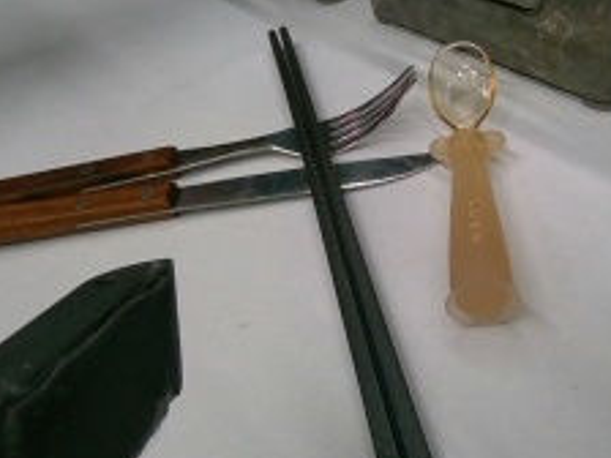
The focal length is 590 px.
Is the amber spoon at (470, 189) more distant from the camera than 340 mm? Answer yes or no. no
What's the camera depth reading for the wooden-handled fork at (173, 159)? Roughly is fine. 255 mm, roughly.
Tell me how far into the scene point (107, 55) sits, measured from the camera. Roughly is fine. Somewhere near 363 mm.
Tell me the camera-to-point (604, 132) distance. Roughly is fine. Depth: 206 mm.
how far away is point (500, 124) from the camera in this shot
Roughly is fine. Point (500, 124) sits about 225 mm away.
